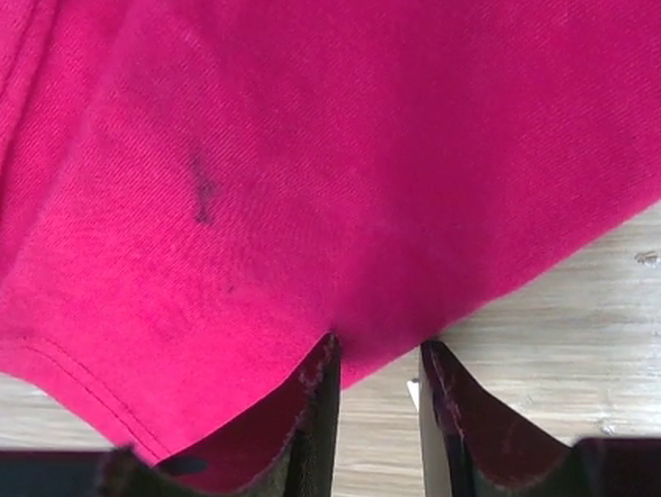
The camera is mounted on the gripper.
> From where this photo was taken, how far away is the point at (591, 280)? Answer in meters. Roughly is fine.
0.12
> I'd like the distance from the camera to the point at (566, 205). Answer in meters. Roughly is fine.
0.11
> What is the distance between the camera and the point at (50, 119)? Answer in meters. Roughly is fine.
0.15
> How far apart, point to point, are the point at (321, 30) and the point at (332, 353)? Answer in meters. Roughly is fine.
0.07
